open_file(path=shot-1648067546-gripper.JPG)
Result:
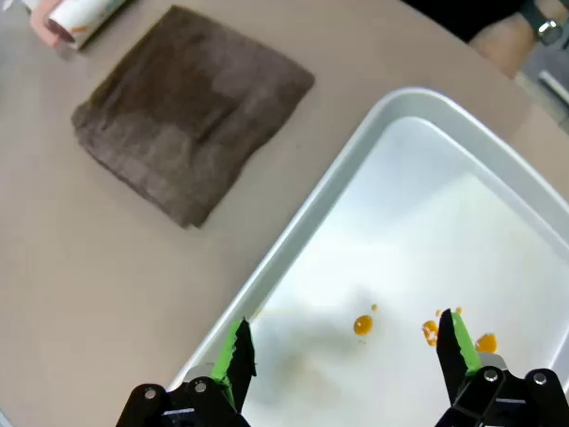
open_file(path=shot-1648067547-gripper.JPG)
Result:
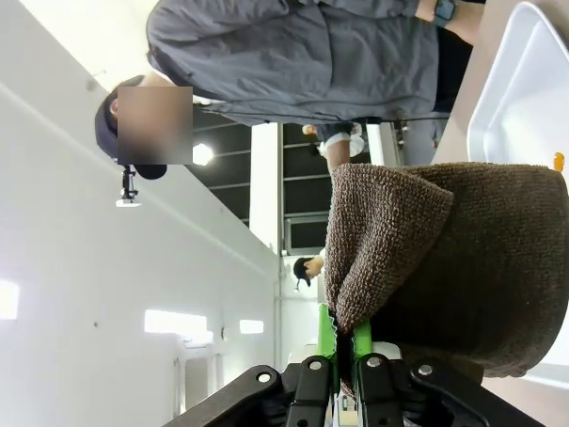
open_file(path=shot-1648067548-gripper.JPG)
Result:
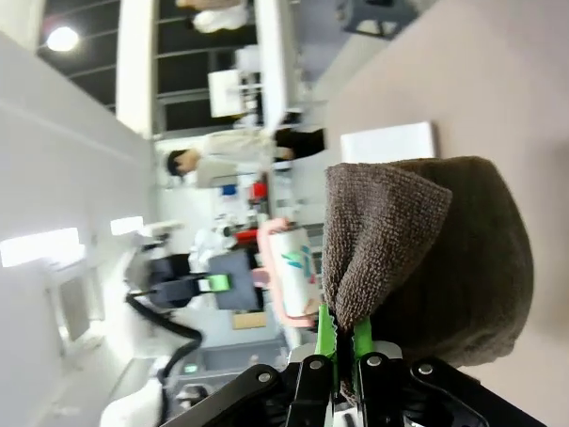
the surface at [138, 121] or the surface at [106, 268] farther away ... the surface at [138, 121]
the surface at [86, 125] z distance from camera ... 119.6 inches
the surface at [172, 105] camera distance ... 220.8 inches
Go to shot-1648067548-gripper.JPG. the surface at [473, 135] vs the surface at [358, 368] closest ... the surface at [358, 368]
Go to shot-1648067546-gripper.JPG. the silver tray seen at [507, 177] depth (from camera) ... 10.0 inches
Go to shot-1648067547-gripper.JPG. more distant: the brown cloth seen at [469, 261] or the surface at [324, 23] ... the surface at [324, 23]
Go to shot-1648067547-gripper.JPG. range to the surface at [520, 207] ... 4.4 inches
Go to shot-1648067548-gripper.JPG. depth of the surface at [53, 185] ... 92.7 inches
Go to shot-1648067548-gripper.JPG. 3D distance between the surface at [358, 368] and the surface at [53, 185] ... 116.8 inches
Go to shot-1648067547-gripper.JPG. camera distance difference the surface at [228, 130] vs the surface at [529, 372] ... 256.6 inches
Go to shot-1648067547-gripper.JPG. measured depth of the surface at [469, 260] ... 4.7 inches
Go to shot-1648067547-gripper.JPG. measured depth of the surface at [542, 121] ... 11.0 inches
